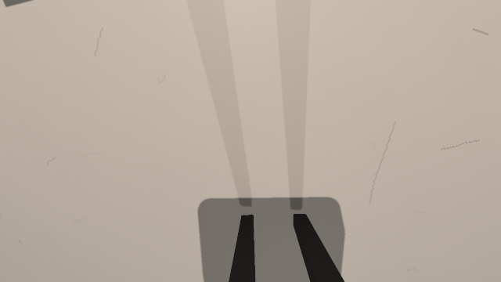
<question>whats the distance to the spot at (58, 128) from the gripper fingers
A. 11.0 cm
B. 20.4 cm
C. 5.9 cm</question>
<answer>A</answer>
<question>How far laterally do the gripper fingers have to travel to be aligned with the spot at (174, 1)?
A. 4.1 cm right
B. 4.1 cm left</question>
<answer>B</answer>
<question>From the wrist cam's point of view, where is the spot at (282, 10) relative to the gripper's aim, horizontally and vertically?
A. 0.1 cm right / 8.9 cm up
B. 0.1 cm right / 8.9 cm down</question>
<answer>A</answer>
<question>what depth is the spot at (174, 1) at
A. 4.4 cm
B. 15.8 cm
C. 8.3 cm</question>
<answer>C</answer>
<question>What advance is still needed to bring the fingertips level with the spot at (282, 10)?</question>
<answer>0.5 cm</answer>
